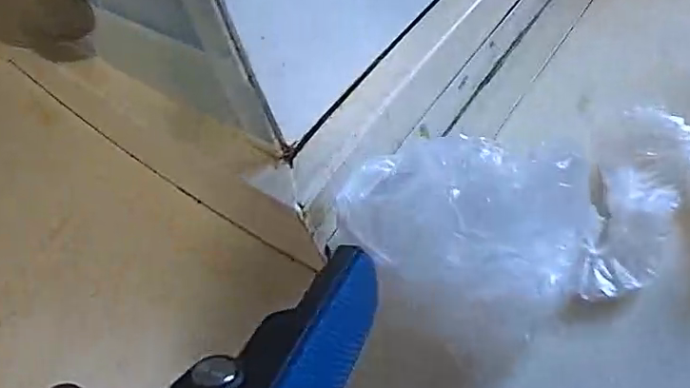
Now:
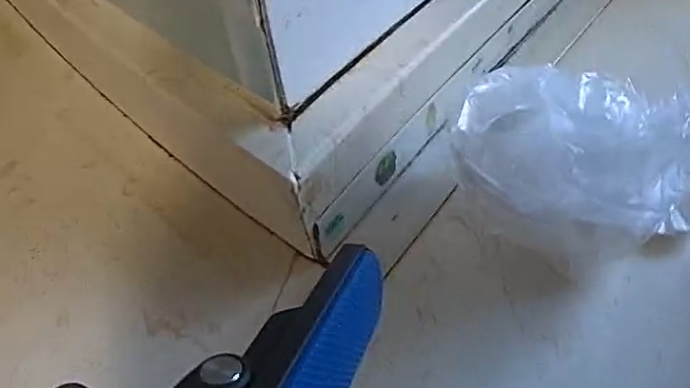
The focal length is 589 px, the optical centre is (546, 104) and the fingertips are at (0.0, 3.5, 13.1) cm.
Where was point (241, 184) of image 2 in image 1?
[260, 218]
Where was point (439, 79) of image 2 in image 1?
[425, 102]
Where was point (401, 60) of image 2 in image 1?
[384, 91]
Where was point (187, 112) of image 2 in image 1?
[204, 161]
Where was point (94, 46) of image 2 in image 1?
[116, 112]
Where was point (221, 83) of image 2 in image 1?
[228, 132]
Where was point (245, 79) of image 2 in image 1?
[246, 126]
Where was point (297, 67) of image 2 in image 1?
[287, 111]
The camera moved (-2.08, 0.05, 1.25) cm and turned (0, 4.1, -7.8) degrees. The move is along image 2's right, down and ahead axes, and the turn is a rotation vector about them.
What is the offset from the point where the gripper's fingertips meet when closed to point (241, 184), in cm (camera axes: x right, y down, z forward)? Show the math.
Match in image 1: (260, 218)
Lens distortion: too large to triangulate
Depth ≈ 14.4 cm
Right of the camera ≈ -8.3 cm
Down from the camera ≈ 2.2 cm
Offset = (right, down, depth) − fingertips = (-8.3, 2.2, 14.4) − (0.0, 3.5, 13.1) = (-8.3, -1.3, 1.3) cm
Would the fingertips close on that exact spot? no
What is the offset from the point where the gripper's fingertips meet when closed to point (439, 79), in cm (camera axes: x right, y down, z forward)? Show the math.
Match in image 1: (425, 102)
Lens distortion: small
Corrected for the turn = (425, 102) rotated by (0, -4.1, 7.8) degrees = (382, 82)
Disparity in x = 382 − 439 = -57 px
Pixels from centre = 382 − 546 = -164 px
Depth = (focal length × move right − pixels from centre × move ahead) ÷ disparity = (589 × (-2.08) − (-164) × 1.25) ÷ (-57) = (-1225.12 − (-205)) ÷ (-57) = -1020.12 ÷ (-57) = 17.9 cm
Right of the camera = (x − centre x) × depth ÷ focal length = (439 − 546) × 17.9 ÷ 589 = -3.3 cm
Down from the camera = (y − centre y) × depth ÷ focal length = (79 − 104) × 17.9 ÷ 589 = -0.8 cm
Offset = (right, down, depth) − fingertips = (-3.3, -0.8, 17.9) − (0.0, 3.5, 13.1) = (-3.3, -4.3, 4.8) cm
Would the fingertips close on that exact spot? no
